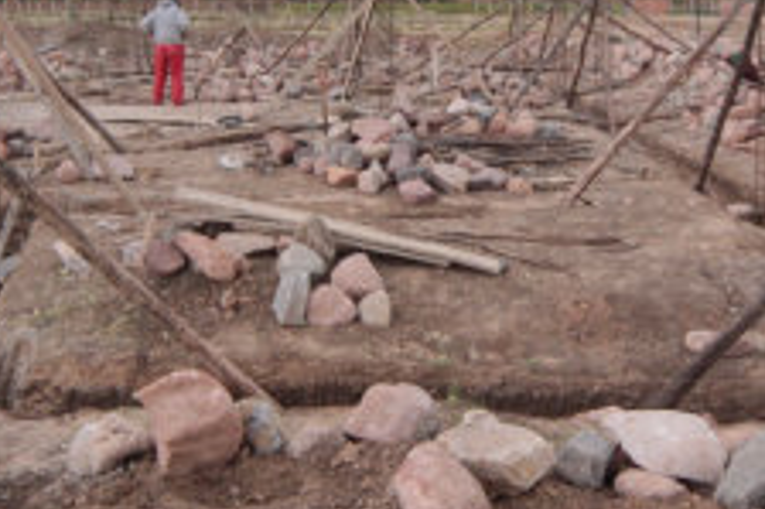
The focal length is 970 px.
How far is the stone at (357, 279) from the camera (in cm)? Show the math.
Opposite edges: (332, 284), (374, 263)
True size ≈ 27.1 cm
Size in the image = √((374 − 332)² + (284 − 263)²) = 47 px
Distance from the camera = focal length × true size / size in the image = 970 × 27.1 / 47 = 559.3 cm
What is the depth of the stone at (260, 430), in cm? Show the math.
Opposite edges: (258, 397), (270, 455)
True size ≈ 23.2 cm
Size in the image = √((270 − 258)² + (455 − 397)²) = 59 px
Distance from the camera = focal length × true size / size in the image = 970 × 23.2 / 59 = 381.4 cm
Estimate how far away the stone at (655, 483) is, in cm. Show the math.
Opposite edges: (613, 482), (687, 489)
True size ≈ 26.9 cm
Size in the image = √((687 − 613)² + (489 − 482)²) = 74 px
Distance from the camera = focal length × true size / size in the image = 970 × 26.9 / 74 = 352.6 cm
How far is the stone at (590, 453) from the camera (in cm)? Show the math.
Opposite edges: (586, 425), (586, 489)
True size ≈ 23.4 cm
Size in the image = 489 − 425 = 64 px
Distance from the camera = focal length × true size / size in the image = 970 × 23.4 / 64 = 354.7 cm
